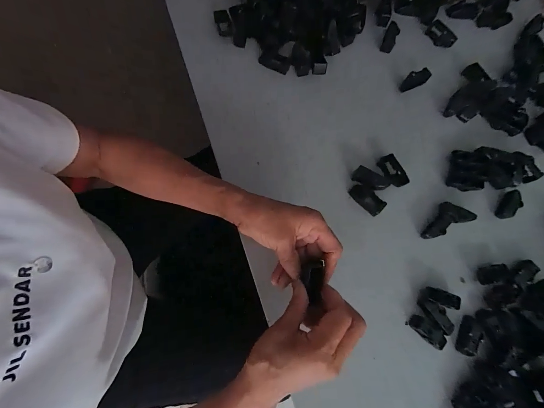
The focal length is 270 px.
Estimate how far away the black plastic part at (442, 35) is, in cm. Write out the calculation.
Endpoints: (429, 24), (451, 46)
True span ≈ 5.2 cm
Span in the image = √((451 - 429)² + (46 - 24)²) = 31 px
Distance from the camera = focal length · true span / span in the image = 270 · 5.2 / 31 = 45.3 cm
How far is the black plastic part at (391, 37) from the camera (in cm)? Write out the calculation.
Endpoints: (395, 22), (383, 52)
True span ≈ 5.5 cm
Span in the image = √((395 - 383)² + (52 - 22)²) = 32 px
Distance from the camera = focal length · true span / span in the image = 270 · 5.5 / 32 = 46.4 cm
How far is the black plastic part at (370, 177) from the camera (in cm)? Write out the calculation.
Endpoints: (353, 171), (387, 187)
True span ≈ 5.3 cm
Span in the image = √((387 - 353)² + (187 - 171)²) = 38 px
Distance from the camera = focal length · true span / span in the image = 270 · 5.3 / 38 = 37.7 cm
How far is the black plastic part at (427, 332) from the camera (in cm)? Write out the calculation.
Endpoints: (410, 316), (445, 345)
True span ≈ 5.6 cm
Span in the image = √((445 - 410)² + (345 - 316)²) = 45 px
Distance from the camera = focal length · true span / span in the image = 270 · 5.6 / 45 = 33.6 cm
